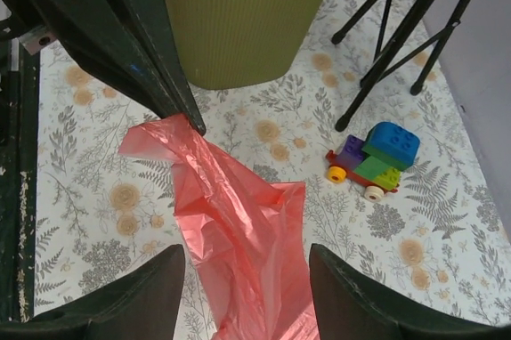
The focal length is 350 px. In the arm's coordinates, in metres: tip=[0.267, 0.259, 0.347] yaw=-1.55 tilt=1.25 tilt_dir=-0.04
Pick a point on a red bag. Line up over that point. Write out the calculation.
Red bag: at (240, 222)
Spot straight below the gripper: (232, 273)
Offset right in the picture ≈ 0.000 m
Offset up in the picture ≈ 0.022 m
Picture right, in the arm's axes = (cos(yaw), sin(yaw)) = (cos(-1.55), sin(-1.55)) = (0.021, -1.000)
Picture up, in the arm's axes = (-sin(yaw), cos(yaw)) = (1.000, 0.021)
Move = offset right × picture right + offset up × picture up = 0.000 × (0.021, -1.000) + 0.022 × (1.000, 0.021) = (0.022, 0.000) m
Target = tip + move = (0.267, 0.259) + (0.022, 0.000) = (0.289, 0.259) m
Distance to move = √(0.022² + 0.000²) = 0.022 m
Already lined up (within 0.02 m)? 0.022 ≥ 0.02, so no
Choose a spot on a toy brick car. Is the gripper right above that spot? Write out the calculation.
Toy brick car: at (372, 163)
Spot straight below the gripper: (232, 273)
Offset right in the picture ≈ 0.214 m
Offset up in the picture ≈ 0.197 m
Picture right, in the arm's axes = (cos(yaw), sin(yaw)) = (cos(-1.55), sin(-1.55)) = (0.021, -1.000)
Picture up, in the arm's axes = (-sin(yaw), cos(yaw)) = (1.000, 0.021)
Move = offset right × picture right + offset up × picture up = 0.214 × (0.021, -1.000) + 0.197 × (1.000, 0.021) = (0.201, -0.210) m
Target = tip + move = (0.267, 0.259) + (0.201, -0.210) = (0.468, 0.049) m
Distance to move = √(0.201² + (-0.210)²) = 0.291 m
Lined up (within 0.02 m)? 0.291 ≥ 0.02, so no
